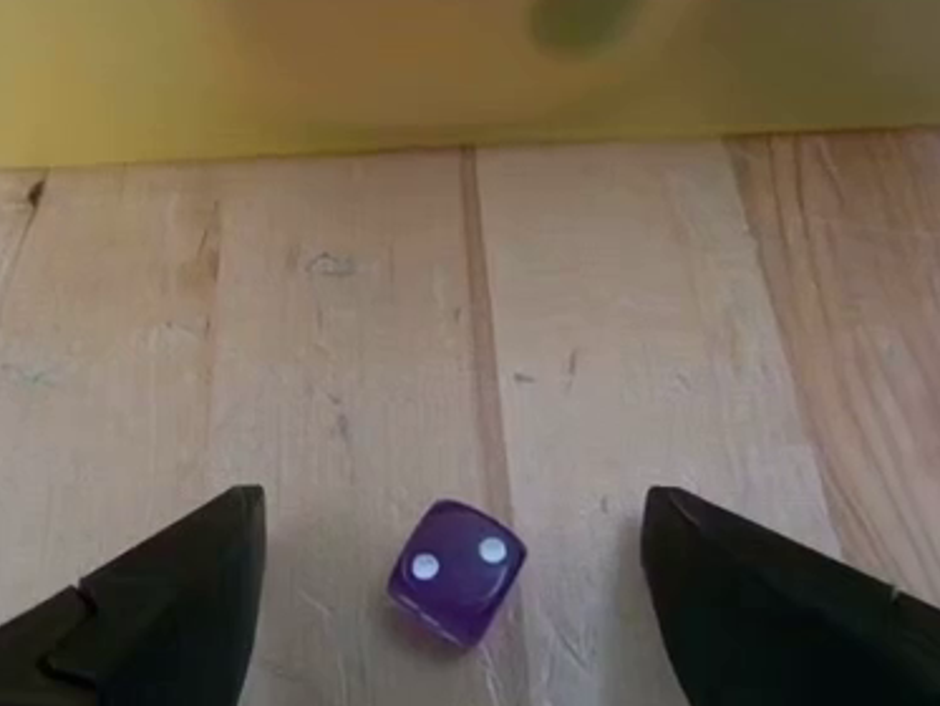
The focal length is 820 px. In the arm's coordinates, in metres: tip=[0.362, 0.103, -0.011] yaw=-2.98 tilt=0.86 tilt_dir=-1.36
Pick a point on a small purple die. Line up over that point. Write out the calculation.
Small purple die: pixel (454, 568)
Where the gripper would land: (459, 518)
Gap right in the image ≈ 0.000 m
Gap up in the image ≈ -0.009 m
Image right, in the arm's axes = (cos(yaw), sin(yaw)) = (cos(-2.98), sin(-2.98)) = (-0.987, -0.161)
Image up, in the arm's axes = (-sin(yaw), cos(yaw)) = (0.161, -0.987)
Move = gap right × image right + gap up × image up = 0.000 × (-0.987, -0.161) + (-0.009) × (0.161, -0.987) = (-0.001, 0.009) m
Target = tip + move = (0.362, 0.103) + (-0.001, 0.009) = (0.361, 0.112) m
Length of the move = √((-0.001)² + 0.009²) = 0.009 m
Already lined up (within 0.02 m)? 0.009 < 0.02, so yes
